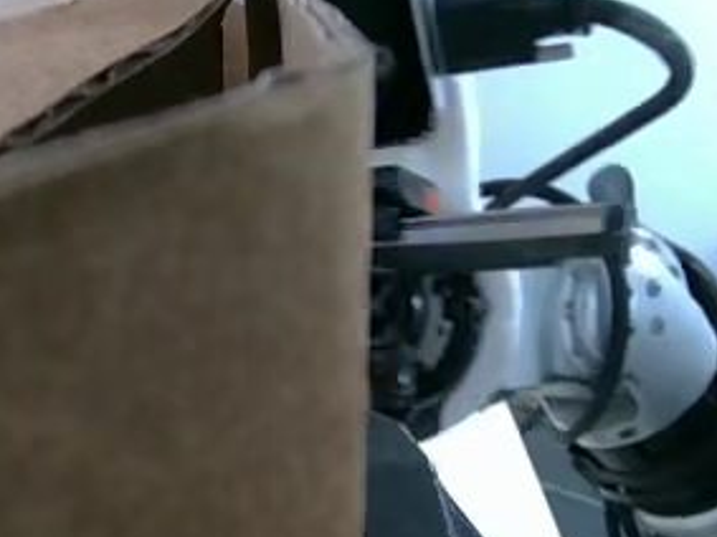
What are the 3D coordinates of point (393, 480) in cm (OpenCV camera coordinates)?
(0.3, 1.6, 7.8)

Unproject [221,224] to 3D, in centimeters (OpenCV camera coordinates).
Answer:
(-0.8, -0.3, 5.6)

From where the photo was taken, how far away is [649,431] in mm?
347

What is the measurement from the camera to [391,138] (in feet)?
0.748

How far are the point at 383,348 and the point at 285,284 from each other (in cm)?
16.4

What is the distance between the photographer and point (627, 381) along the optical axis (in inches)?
13.10

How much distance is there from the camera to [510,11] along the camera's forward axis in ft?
0.728

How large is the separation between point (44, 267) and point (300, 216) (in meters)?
0.016

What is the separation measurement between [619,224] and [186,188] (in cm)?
16.0

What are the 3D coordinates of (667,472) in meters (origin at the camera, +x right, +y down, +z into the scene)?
(0.104, 0.070, 0.356)

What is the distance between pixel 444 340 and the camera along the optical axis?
233 mm

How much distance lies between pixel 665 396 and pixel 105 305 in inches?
12.26

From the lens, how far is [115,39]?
0.072 m

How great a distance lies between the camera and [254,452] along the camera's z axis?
0.195 feet

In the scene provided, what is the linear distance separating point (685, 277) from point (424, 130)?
0.531 ft

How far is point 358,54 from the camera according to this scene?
0.067m

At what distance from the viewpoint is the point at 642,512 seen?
0.375 metres

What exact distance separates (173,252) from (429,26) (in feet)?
0.576
